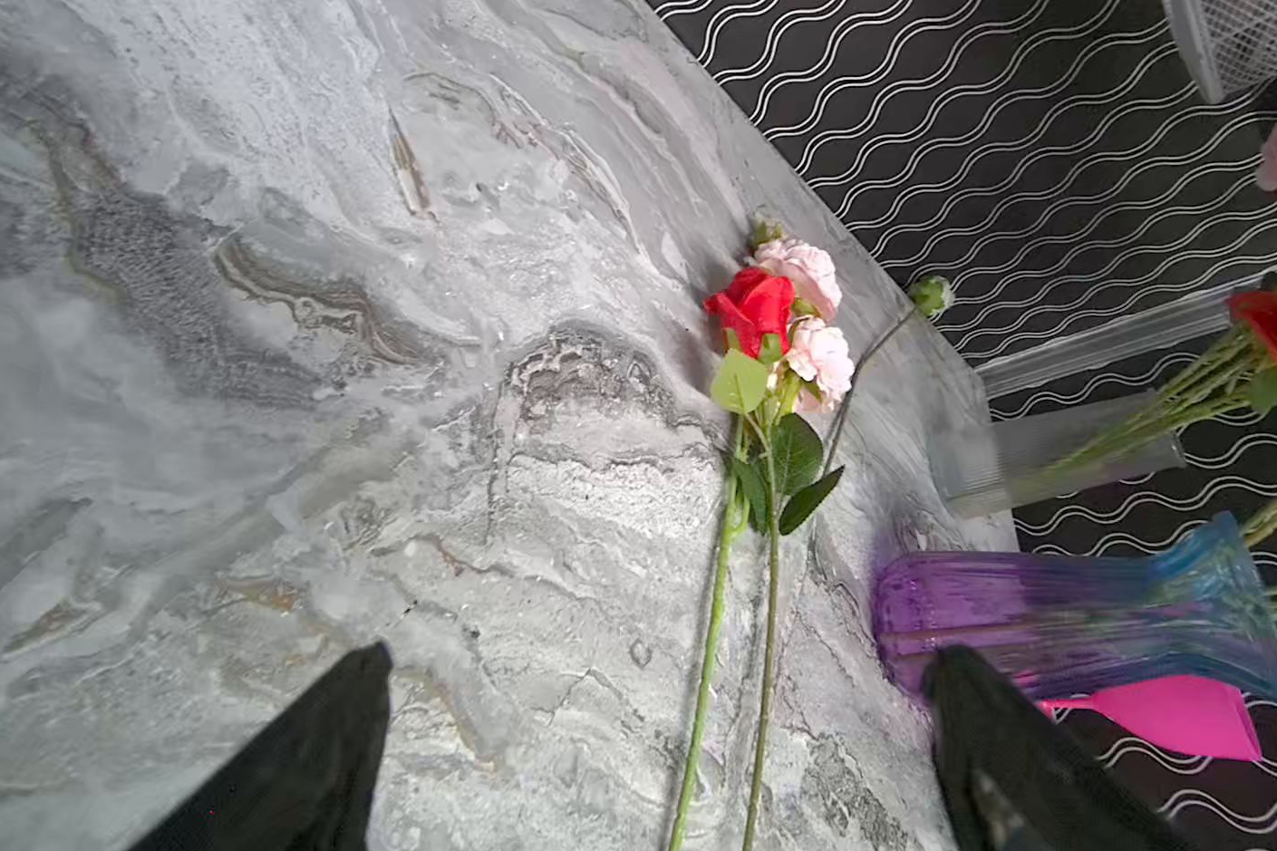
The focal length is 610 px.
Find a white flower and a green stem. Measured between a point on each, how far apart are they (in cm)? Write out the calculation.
White flower: pixel (789, 257), depth: about 44.1 cm
Green stem: pixel (729, 507), depth: about 36.7 cm
Offset in the image plane: about 15.9 cm
Depth offset = 44.1 - 36.7 = 7.4 cm
Total distance = sqrt(offset in the image plane^2 + depth offset^2) = sqrt(15.9^2 + 7.4^2) = 17.5 cm
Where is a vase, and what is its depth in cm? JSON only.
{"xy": [1073, 623], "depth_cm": 38.5}
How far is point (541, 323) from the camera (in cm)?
31.3
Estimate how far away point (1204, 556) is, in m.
0.345
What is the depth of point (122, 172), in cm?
20.1
